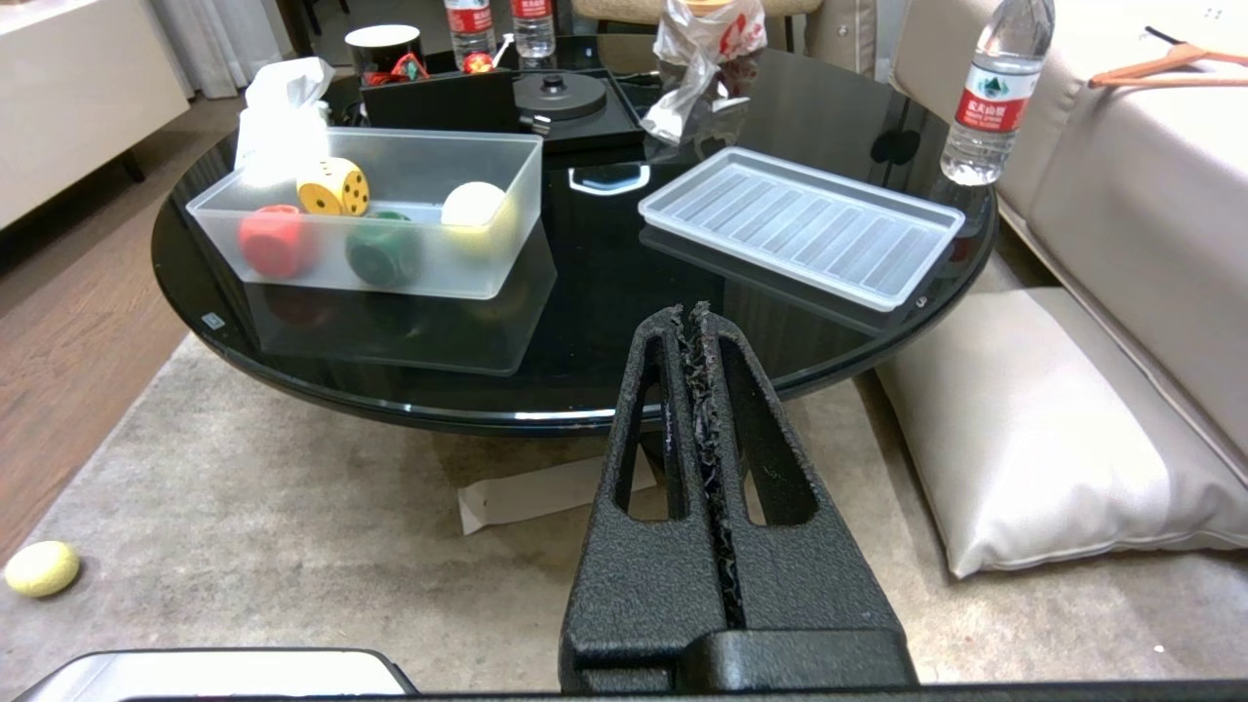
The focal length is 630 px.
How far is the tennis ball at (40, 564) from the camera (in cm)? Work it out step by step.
Actual span ≈ 6.6 cm
Endpoints: (32, 544), (52, 594)
Span in the image = √((52 − 32)² + (594 − 544)²) = 54 px
Depth = focal length × actual span / span in the image = 630 × 6.6 / 54 = 77.0 cm
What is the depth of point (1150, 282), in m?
0.830
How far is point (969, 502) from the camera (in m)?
0.765
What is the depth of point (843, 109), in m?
0.833
